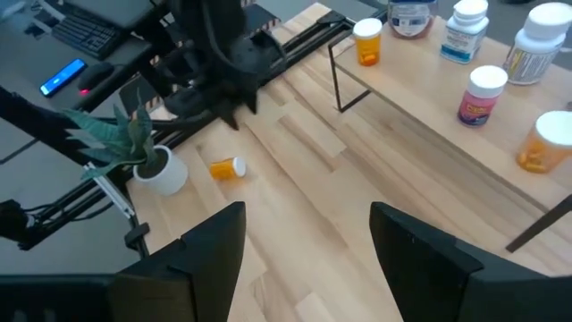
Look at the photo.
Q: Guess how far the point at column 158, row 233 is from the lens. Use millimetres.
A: Close to 629 millimetres.
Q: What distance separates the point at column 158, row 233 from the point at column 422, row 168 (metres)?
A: Roughly 0.558 metres.
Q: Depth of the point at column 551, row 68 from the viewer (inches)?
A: Approximately 16.3 inches.
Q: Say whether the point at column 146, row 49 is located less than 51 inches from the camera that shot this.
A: Yes
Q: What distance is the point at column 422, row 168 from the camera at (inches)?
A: Maybe 21.5 inches.
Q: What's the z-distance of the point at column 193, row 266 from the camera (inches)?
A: I'd say 2.4 inches.
